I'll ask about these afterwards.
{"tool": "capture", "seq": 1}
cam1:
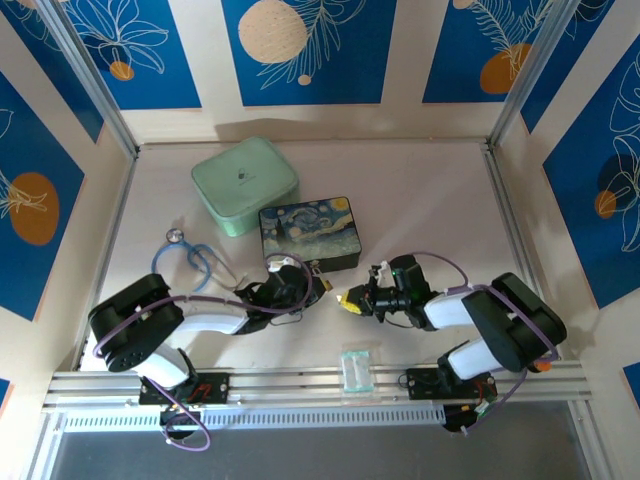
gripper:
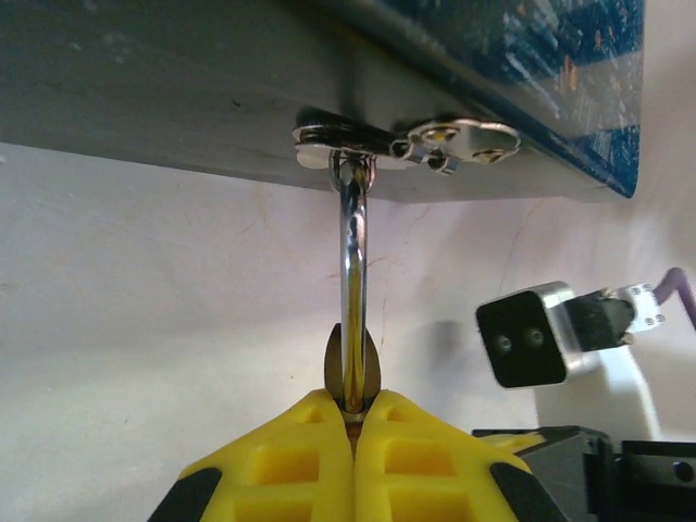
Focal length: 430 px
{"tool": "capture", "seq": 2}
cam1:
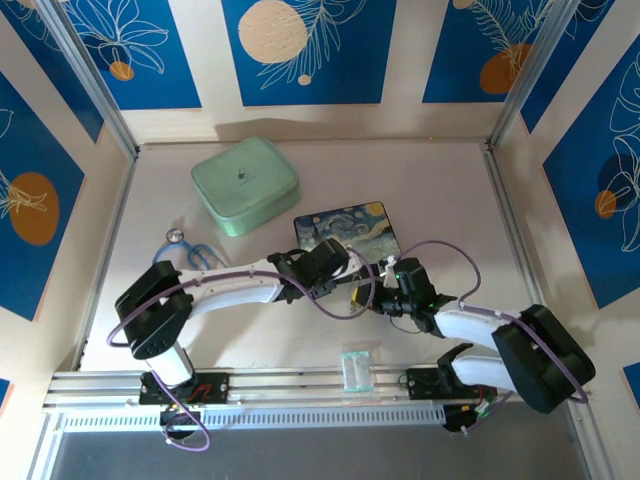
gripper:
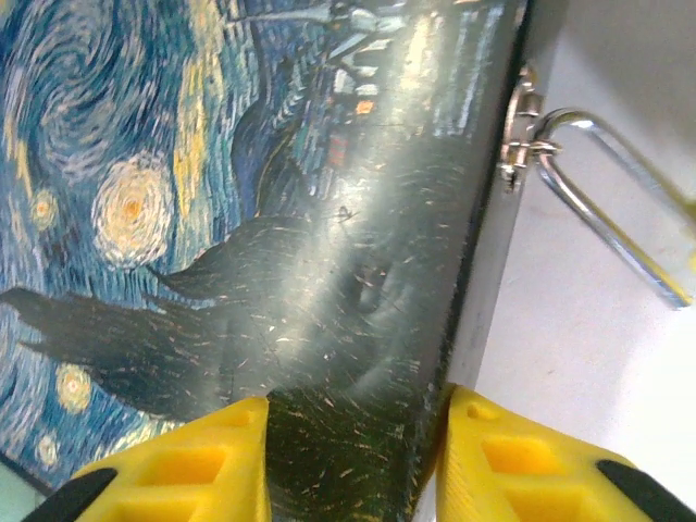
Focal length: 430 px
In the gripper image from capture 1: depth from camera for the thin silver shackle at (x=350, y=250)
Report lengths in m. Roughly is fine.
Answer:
about 0.07m
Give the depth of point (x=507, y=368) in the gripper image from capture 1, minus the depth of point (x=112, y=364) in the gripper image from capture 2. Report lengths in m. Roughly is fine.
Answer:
0.08m
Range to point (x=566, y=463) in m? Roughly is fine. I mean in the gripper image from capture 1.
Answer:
about 0.14m
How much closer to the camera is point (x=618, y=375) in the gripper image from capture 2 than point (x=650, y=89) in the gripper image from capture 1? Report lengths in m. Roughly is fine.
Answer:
0.45m
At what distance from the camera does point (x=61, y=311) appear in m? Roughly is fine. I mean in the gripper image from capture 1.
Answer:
about 0.09m
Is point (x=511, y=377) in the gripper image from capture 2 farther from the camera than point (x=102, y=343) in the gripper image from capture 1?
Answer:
yep
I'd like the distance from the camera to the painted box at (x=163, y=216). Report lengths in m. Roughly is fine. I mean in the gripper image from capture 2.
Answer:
about 0.10m
